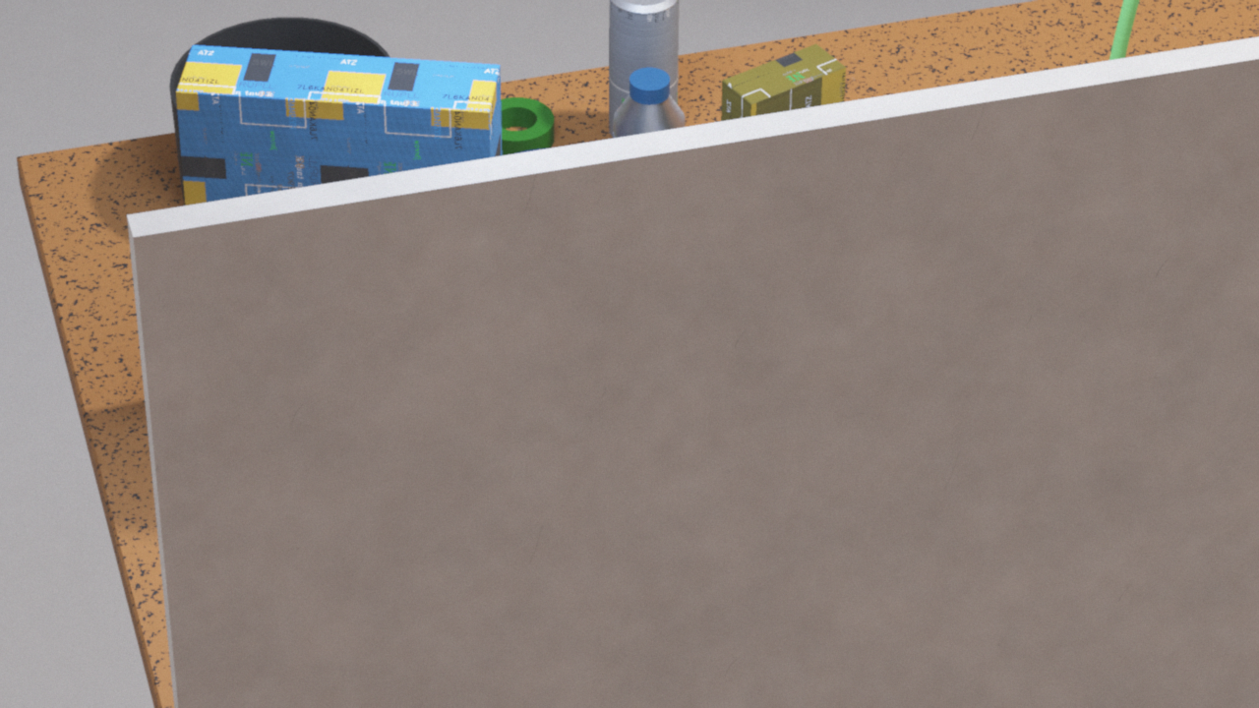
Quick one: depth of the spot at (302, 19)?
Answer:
Estimated at 2.95 meters.
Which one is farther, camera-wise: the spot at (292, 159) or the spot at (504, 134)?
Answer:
the spot at (504, 134)
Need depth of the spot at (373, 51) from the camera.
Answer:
Close to 2.93 meters.
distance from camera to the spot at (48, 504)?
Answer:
Depth: 3.96 meters.
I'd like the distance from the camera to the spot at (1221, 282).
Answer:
2.25 meters.
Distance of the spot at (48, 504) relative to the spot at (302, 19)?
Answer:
Somewhere around 1.14 meters.
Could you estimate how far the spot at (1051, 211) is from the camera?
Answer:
It's 2.18 meters away.
